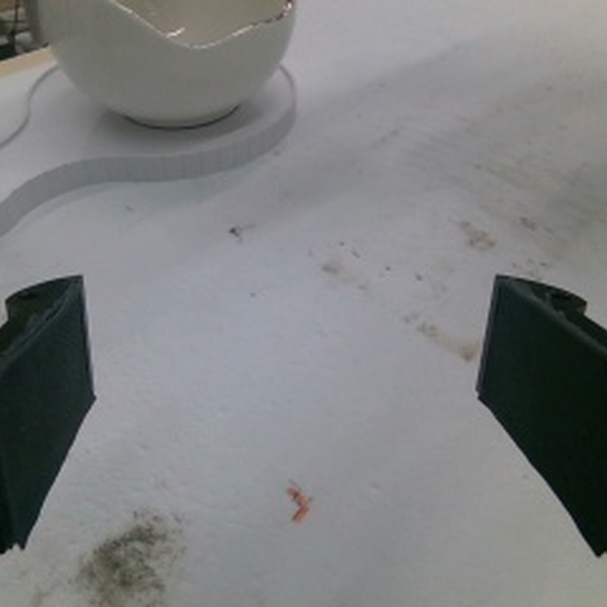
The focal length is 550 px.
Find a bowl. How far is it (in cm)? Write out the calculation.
Pixel: (168, 59)
Opposite edges: (61, 64), (276, 64)
Size in the image = 276 - 61 = 215 px
Physical size ≈ 11.2 cm
Depth = focal length * physical size / size in the image = 550 * 11.2 / 215 = 28.7 cm
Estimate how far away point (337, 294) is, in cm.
23.9
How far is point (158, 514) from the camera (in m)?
0.169
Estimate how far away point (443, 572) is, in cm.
15.7
